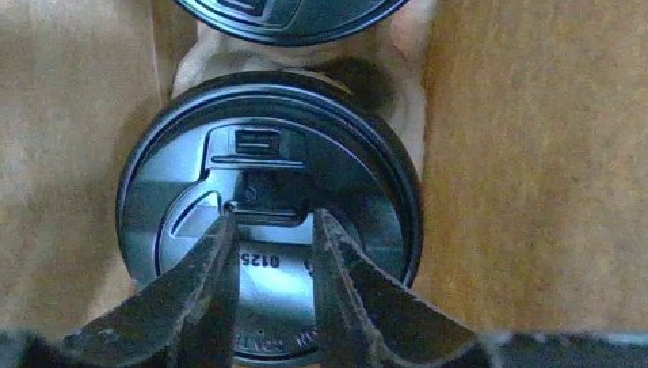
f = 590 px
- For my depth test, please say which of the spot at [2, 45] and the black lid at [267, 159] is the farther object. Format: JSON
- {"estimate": "black lid at [267, 159]"}
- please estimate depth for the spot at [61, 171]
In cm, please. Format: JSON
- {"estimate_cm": 16.9}
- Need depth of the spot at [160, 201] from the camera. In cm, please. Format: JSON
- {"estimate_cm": 18.8}
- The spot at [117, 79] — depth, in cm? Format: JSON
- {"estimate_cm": 19.9}
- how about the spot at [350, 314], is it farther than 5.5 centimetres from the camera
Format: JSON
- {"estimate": true}
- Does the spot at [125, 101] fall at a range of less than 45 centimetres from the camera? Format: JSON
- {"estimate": true}
